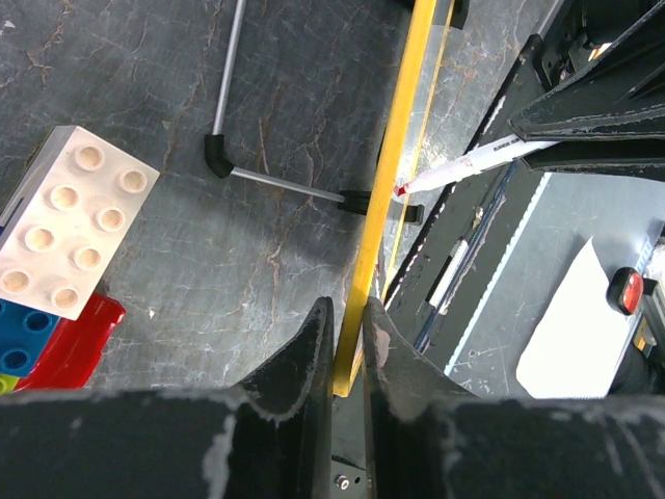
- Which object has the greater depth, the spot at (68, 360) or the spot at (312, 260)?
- The spot at (312, 260), by depth.
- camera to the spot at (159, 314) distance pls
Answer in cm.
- 26.5 centimeters, roughly.
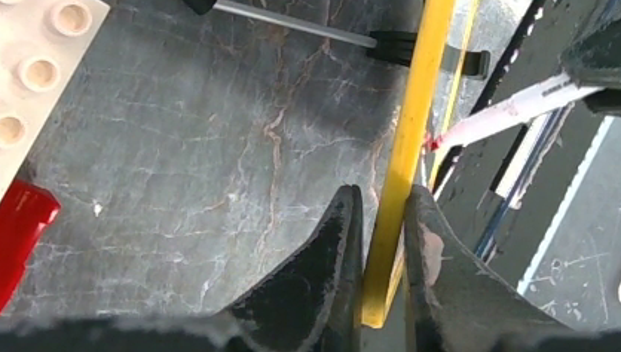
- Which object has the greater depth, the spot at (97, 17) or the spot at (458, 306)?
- The spot at (97, 17), by depth.
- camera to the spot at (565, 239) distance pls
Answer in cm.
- 45.8 centimeters, roughly.
